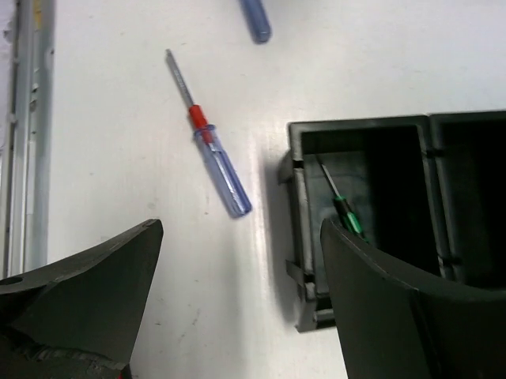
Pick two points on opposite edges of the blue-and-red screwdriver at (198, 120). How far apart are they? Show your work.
Physical size: about 19.2 cm
Opposite edges: (166, 53), (243, 216)
Size in pixels = sqrt((243 - 166)^2 + (216 - 53)^2) = 180 px
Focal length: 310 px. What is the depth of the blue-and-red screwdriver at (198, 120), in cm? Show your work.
Depth = focal length * physical size / size in pixels = 310 * 19.2 / 180 = 33.1 cm
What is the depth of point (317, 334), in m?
0.307
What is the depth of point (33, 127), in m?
0.309
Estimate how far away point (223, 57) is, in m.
0.333
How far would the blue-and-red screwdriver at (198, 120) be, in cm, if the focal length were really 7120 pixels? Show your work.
Depth = focal length * physical size / size in pixels = 7120 * 19.2 / 180 = 759.5 cm
